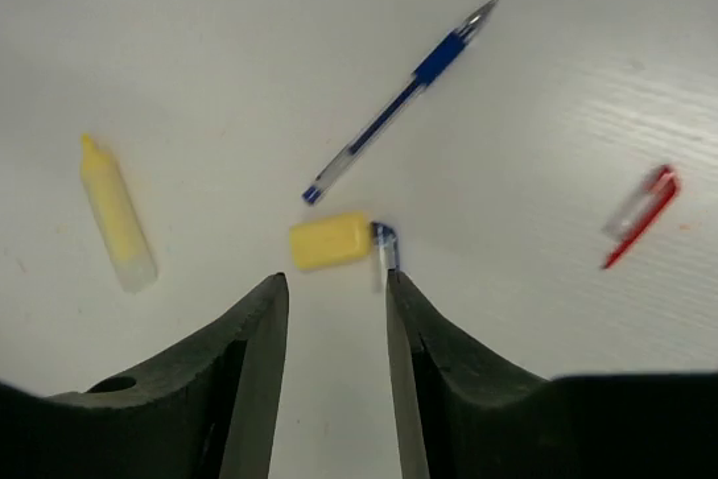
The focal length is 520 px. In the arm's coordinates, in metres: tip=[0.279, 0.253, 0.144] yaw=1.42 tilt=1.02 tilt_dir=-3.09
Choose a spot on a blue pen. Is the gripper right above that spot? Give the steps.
Blue pen: at (441, 57)
Where the gripper would land: (421, 278)
Error right in the picture ≈ 0.016 m
Error up in the picture ≈ 0.107 m
Picture right, in the arm's axes = (cos(yaw), sin(yaw)) = (cos(1.42), sin(1.42)) = (0.150, 0.989)
Picture up, in the arm's axes = (-sin(yaw), cos(yaw)) = (-0.989, 0.150)
Move = error right × picture right + error up × picture up = 0.016 × (0.150, 0.989) + 0.107 × (-0.989, 0.150) = (-0.103, 0.032) m
Goal = tip + move = (0.279, 0.253) + (-0.103, 0.032) = (0.176, 0.285) m
Distance to move = √((-0.103)² + 0.032²) = 0.108 m
Lined up (within 0.02 m)? 0.108 ≥ 0.02, so no
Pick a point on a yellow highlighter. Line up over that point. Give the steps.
Yellow highlighter: at (104, 185)
Where the gripper would land: (421, 278)
Error right in the picture ≈ -0.189 m
Error up in the picture ≈ 0.057 m
Picture right, in the arm's axes = (cos(yaw), sin(yaw)) = (cos(1.42), sin(1.42)) = (0.150, 0.989)
Picture up, in the arm's axes = (-sin(yaw), cos(yaw)) = (-0.989, 0.150)
Move = error right × picture right + error up × picture up = -0.189 × (0.150, 0.989) + 0.057 × (-0.989, 0.150) = (-0.085, -0.178) m
Goal = tip + move = (0.279, 0.253) + (-0.085, -0.178) = (0.194, 0.075) m
Distance to move = √((-0.085)² + (-0.178)²) = 0.197 m
Lined up to begin with (within 0.02 m)? 0.197 ≥ 0.02, so no
